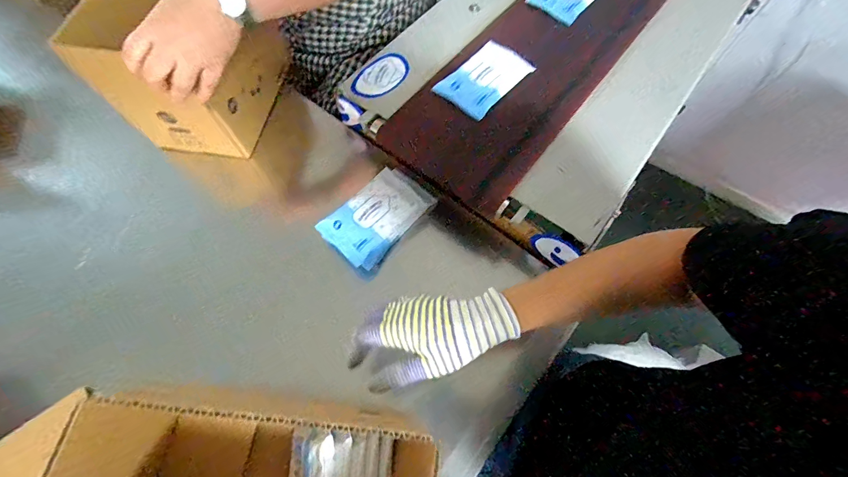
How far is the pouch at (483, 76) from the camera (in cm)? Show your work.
Endpoints: (454, 105), (513, 50)
Real span ≈ 12.1 cm
Apparent span = √((513 − 454)² + (105 − 50)²) = 81 px
Focal length ≈ 370 px
Depth = focal length × real span / apparent span = 370 × 12.1 / 81 = 55.3 cm
